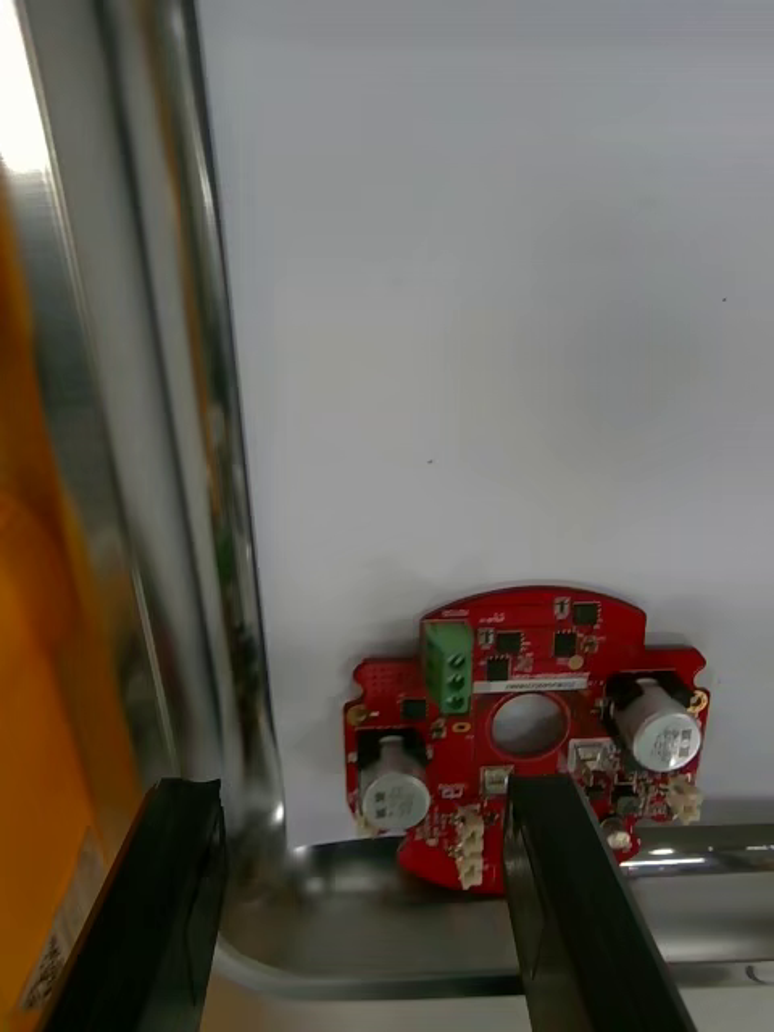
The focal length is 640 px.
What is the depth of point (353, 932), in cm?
16.8
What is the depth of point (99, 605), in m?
0.119
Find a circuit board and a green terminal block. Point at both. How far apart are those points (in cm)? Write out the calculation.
Circuit board: pixel (439, 747), depth ~ 15.7 cm
Green terminal block: pixel (447, 657), depth ~ 13.7 cm
Offset across the image ~ 2.7 cm
Depth offset = 15.7 - 13.7 = 2.0 cm
Distance = sqrt(offset across the image**2 + depth offset**2) = sqrt(2.7**2 + 2.0**2) = 3.4 cm
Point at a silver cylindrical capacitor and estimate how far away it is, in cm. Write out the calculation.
Position in the image: (653, 729)
Edges: (631, 751), (679, 703)
Apparent size = sqrt((679 - 631)**2 + (751 - 703)**2) = 68 px
Physical size ~ 1.5 cm
Distance = focal length * physical size / apparent size = 640 * 1.5 / 68 = 14.1 cm
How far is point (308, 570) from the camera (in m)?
0.144
